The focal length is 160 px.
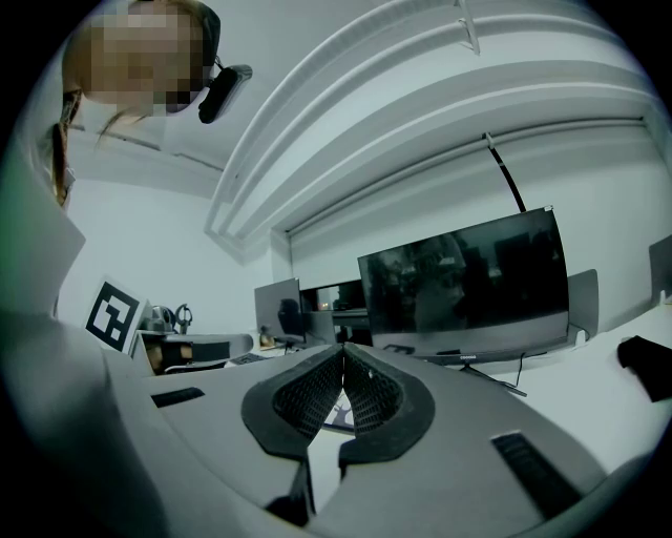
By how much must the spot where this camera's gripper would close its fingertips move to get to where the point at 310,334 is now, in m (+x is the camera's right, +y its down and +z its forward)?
(-0.183, 0.355, 0.794)

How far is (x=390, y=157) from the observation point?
0.766 metres

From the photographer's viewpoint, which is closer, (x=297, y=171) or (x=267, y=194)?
(x=297, y=171)

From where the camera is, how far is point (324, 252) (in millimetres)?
1255

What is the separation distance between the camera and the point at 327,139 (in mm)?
844

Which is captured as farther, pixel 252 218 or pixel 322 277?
pixel 252 218

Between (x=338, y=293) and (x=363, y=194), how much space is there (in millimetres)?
754

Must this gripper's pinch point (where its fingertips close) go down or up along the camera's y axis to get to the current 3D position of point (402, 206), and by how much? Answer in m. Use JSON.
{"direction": "up", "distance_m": 0.417}

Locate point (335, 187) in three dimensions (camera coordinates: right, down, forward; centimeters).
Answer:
(-4.3, -53.4, 99.7)

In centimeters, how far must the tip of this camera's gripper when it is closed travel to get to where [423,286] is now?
39.8

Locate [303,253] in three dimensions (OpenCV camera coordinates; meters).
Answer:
(-0.345, -0.120, 1.415)

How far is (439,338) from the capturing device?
0.392 meters

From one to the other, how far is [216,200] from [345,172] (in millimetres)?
1160

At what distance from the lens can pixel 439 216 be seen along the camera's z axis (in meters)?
0.756

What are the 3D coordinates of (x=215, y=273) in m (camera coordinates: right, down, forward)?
(-1.476, 0.080, 1.568)

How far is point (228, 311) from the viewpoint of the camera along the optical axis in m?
1.579

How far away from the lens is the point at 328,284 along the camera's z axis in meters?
1.217

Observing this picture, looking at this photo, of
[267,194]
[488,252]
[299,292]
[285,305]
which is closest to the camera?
[488,252]

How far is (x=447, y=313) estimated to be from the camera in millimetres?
380

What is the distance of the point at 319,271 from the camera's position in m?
1.281

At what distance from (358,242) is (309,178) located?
2.040 ft

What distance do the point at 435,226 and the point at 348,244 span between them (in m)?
0.580

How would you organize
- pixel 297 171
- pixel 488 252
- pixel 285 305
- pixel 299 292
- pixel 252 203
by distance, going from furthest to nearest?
pixel 252 203
pixel 297 171
pixel 285 305
pixel 299 292
pixel 488 252

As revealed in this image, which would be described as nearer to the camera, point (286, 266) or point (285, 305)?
point (285, 305)

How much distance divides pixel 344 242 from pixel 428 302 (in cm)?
80.9

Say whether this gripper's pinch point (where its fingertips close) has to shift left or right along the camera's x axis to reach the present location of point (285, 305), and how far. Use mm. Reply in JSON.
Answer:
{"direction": "left", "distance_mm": 332}

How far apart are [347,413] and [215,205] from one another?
5.754 feet
